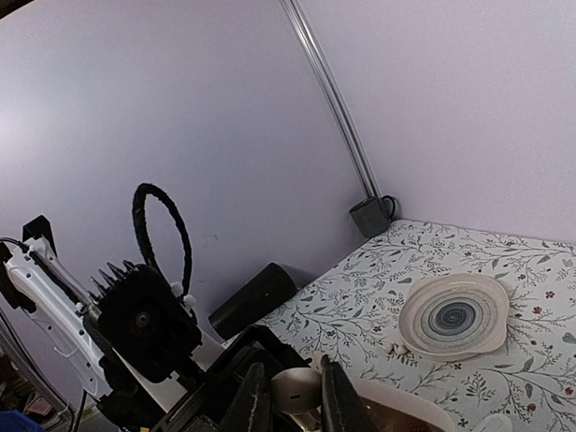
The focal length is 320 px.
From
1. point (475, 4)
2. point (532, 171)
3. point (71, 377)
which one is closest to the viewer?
point (475, 4)

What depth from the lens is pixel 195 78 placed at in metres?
0.666

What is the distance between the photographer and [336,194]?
34.08 inches

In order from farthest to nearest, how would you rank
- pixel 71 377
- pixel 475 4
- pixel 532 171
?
pixel 71 377, pixel 532 171, pixel 475 4

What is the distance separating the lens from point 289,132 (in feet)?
2.577

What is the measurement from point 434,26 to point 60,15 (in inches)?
31.36

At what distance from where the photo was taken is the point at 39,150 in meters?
0.529

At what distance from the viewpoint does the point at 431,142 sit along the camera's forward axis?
63.9 cm

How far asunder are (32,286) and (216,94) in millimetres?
569

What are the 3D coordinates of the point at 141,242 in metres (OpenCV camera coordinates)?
(-0.074, 0.014, 0.150)

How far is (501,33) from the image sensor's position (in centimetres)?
37.5

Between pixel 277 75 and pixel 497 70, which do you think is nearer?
pixel 497 70

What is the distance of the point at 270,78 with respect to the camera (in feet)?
2.448

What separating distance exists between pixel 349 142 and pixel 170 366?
0.806 meters

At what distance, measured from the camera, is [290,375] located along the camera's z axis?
0.265 feet

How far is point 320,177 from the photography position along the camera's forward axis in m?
0.837

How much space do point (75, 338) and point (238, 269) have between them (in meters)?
0.516

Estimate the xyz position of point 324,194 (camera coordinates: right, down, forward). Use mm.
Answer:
(96, -59, 848)

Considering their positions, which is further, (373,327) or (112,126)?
(112,126)

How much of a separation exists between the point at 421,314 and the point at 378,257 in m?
0.255

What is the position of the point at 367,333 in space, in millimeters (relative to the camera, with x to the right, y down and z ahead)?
(140, 206, 524)

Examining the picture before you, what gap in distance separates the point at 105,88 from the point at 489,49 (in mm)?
755

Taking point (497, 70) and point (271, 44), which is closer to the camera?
point (497, 70)
